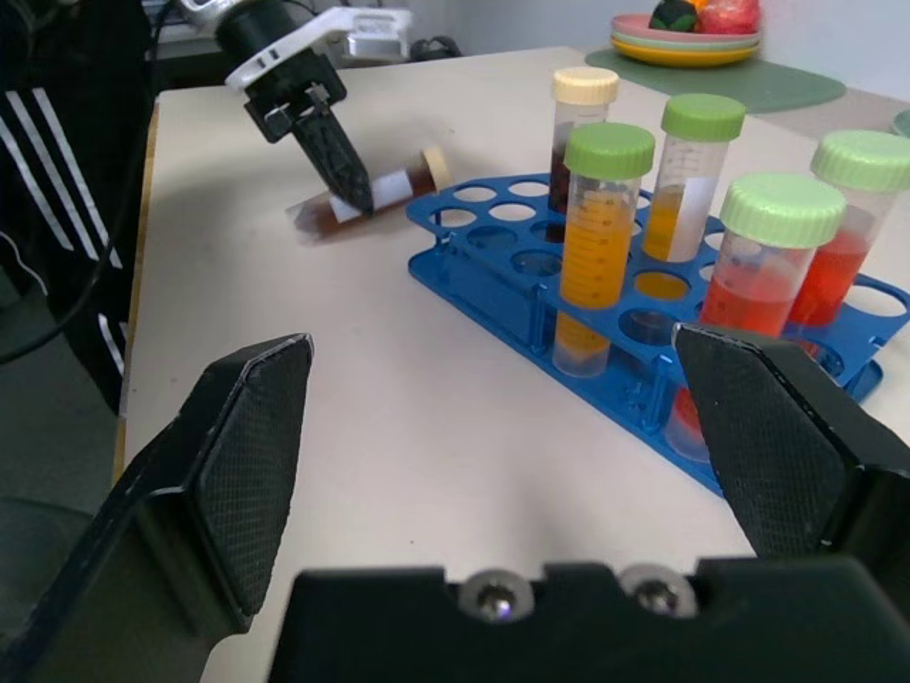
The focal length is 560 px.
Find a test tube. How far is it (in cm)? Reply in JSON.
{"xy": [863, 162], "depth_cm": 19.7}
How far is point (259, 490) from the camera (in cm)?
7.4
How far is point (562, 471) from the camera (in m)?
0.23
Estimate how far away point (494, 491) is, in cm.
22.7
